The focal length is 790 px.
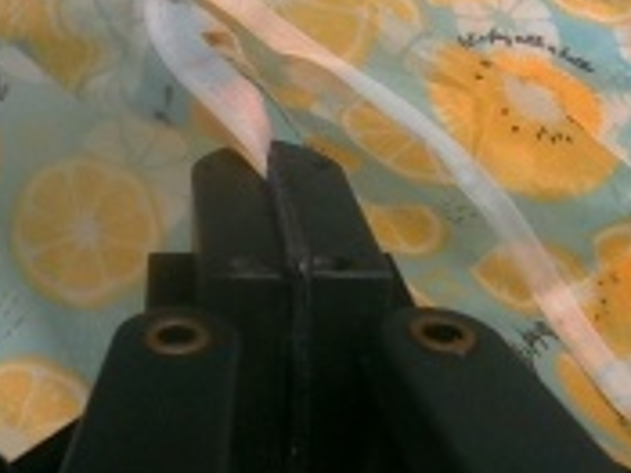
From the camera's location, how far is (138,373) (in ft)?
0.217

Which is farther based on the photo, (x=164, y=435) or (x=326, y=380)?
(x=326, y=380)

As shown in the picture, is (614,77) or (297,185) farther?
(614,77)

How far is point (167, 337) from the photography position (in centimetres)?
7.4

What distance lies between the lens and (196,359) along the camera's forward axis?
0.069m

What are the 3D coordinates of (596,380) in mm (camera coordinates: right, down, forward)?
(75, 38, 231)

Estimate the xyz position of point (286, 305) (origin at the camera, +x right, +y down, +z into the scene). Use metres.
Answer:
(-0.003, 0.007, 0.083)

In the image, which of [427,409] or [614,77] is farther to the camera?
[614,77]

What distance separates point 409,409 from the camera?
0.222 ft

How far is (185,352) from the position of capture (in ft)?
0.230

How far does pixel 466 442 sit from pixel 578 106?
24.6cm

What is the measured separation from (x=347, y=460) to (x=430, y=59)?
22.0cm

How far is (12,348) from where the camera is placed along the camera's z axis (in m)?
0.225

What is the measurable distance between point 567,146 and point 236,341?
214 millimetres

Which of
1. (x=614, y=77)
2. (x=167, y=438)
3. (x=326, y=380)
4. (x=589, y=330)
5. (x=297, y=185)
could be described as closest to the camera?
(x=167, y=438)

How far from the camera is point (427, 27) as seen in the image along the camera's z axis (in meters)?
0.297

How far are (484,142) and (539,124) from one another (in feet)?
0.074

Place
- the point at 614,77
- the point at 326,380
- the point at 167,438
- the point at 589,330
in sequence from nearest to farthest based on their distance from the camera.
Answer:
1. the point at 167,438
2. the point at 326,380
3. the point at 589,330
4. the point at 614,77

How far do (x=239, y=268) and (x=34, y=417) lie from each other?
15.8cm

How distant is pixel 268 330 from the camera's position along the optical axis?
8.3 centimetres

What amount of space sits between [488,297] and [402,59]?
94 mm

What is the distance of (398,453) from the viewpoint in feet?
0.238

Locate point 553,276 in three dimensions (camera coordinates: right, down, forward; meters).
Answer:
(0.067, 0.011, 0.241)
